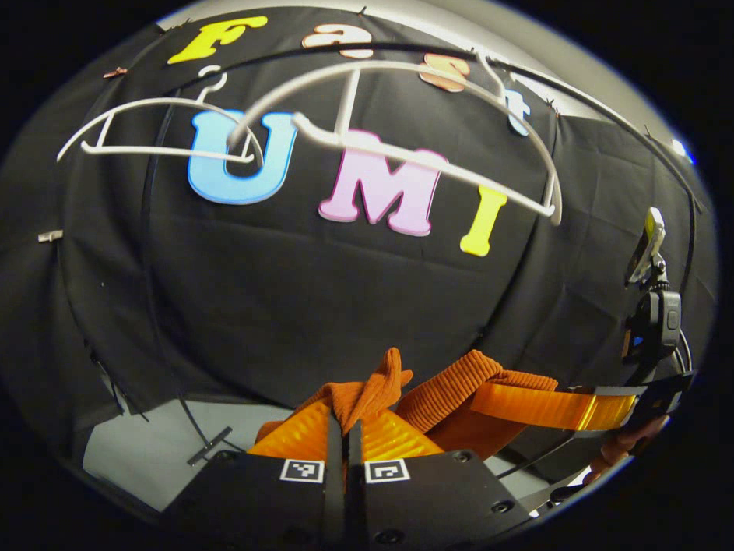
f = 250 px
- which is nearer, the spot at (x=390, y=220) or the orange ribbed knit garment located at (x=462, y=393)
- the orange ribbed knit garment located at (x=462, y=393)
- which is nearer, the spot at (x=256, y=393) or the spot at (x=298, y=267)
- the spot at (x=298, y=267)
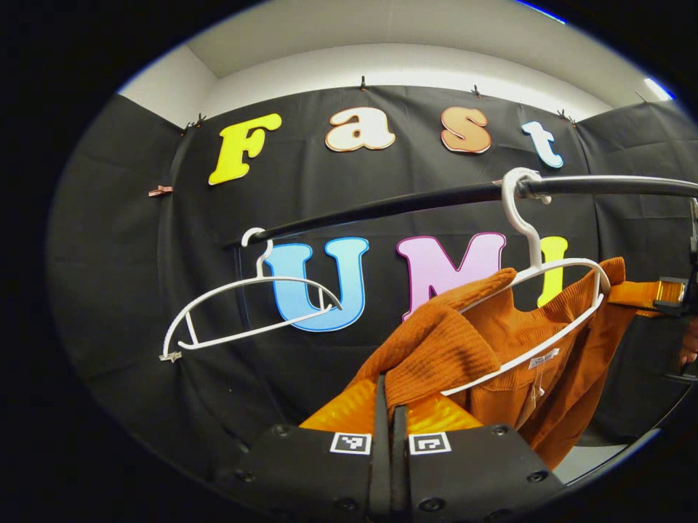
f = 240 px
- which is nearer, the spot at (x=478, y=356) or the spot at (x=456, y=189)
- the spot at (x=478, y=356)
- which is nearer, the rail located at (x=435, y=197) or the spot at (x=230, y=397)
- the rail located at (x=435, y=197)
